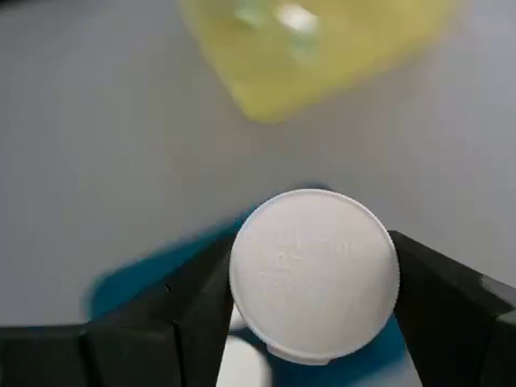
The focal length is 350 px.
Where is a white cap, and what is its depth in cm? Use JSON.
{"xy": [314, 267], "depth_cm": 9.3}
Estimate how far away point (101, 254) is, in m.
0.307
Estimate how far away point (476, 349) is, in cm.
6.3
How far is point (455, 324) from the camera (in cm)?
6.9
